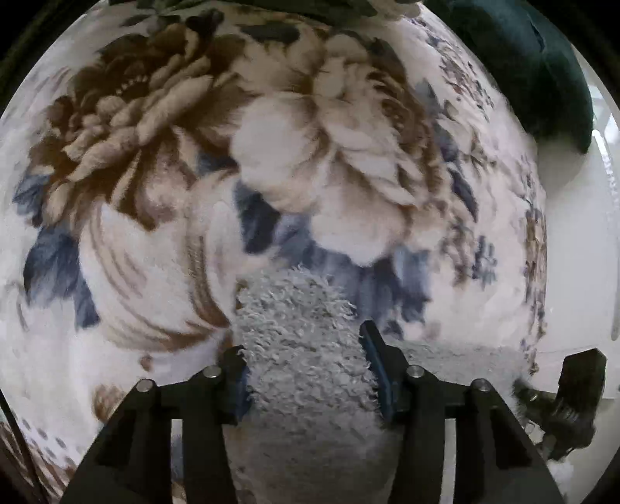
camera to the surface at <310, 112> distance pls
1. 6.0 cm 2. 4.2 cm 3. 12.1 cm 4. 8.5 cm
3
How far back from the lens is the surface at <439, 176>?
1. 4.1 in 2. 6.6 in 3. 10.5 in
2
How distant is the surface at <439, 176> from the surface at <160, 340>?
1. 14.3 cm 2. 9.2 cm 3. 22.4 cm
3
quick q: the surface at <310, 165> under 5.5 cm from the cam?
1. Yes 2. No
2
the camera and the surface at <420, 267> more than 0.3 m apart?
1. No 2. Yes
1
